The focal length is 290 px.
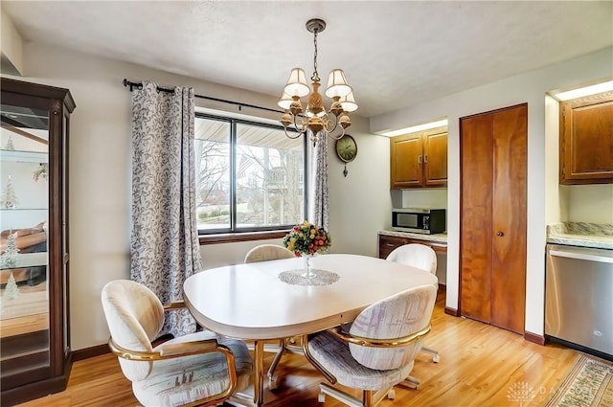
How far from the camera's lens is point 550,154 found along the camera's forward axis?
2713 millimetres

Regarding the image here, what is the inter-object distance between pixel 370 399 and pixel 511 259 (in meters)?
2.23

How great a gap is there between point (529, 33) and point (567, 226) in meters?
2.00

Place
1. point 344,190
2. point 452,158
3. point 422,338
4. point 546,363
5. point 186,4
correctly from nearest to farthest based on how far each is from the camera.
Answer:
point 422,338 < point 186,4 < point 546,363 < point 452,158 < point 344,190

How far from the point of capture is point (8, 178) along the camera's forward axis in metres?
1.98

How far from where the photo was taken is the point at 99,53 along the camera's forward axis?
2.41m

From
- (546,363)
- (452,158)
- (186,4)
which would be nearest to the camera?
(186,4)

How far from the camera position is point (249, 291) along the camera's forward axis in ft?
5.60

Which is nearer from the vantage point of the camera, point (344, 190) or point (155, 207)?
point (155, 207)

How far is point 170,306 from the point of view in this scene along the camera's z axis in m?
1.80

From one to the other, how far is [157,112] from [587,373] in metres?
4.10

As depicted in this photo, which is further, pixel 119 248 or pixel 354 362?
pixel 119 248

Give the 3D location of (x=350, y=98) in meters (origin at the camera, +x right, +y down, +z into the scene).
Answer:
(0.31, -0.75, 2.05)

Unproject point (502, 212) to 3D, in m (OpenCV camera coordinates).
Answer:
(2.02, 0.09, 2.98)

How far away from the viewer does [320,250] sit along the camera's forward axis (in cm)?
200

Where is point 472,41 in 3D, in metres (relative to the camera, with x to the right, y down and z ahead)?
(1.27, -1.24, 2.21)

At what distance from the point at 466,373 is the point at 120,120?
11.6ft

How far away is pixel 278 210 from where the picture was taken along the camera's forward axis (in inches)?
144

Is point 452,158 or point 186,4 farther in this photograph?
point 452,158

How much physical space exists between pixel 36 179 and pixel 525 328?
431 centimetres

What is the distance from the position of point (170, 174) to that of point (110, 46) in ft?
3.59

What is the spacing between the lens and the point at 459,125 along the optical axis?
10.9 feet

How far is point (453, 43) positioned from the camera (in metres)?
2.24
